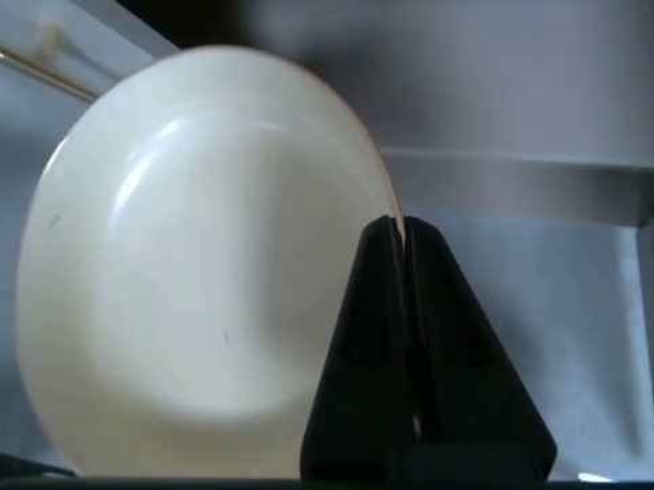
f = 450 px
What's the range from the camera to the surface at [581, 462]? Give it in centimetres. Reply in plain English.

Measured from the camera, the surface at [581, 462] is 65.5 cm away.

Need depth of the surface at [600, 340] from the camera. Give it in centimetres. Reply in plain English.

The distance between the camera and the surface at [600, 340] comes out to 66.7 cm.

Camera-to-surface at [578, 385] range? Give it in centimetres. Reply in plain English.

The photo places the surface at [578, 385] at a depth of 67.2 cm.

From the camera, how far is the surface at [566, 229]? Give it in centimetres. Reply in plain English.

The range from the camera to the surface at [566, 229] is 71.7 cm.

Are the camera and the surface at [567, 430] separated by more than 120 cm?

no

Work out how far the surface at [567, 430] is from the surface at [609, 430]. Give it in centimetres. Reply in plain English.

The surface at [609, 430] lies at a distance from the surface at [567, 430] of about 6.0 cm.

